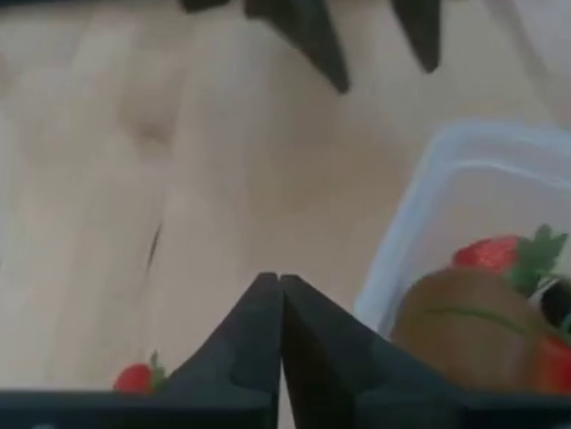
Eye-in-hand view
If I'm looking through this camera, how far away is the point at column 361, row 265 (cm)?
Estimated at 24.7 cm.
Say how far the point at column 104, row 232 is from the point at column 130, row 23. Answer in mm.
Around 239 mm.
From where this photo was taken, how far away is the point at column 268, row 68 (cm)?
Depth: 36.6 cm.
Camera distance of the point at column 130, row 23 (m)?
That's 0.421 m.
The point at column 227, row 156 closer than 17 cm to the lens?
No
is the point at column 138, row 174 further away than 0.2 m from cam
Yes
